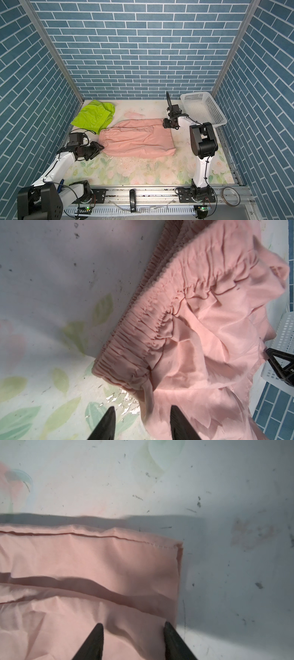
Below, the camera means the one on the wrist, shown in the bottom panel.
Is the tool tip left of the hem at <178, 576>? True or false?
true

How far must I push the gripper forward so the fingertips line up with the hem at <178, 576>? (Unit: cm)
3.0 cm

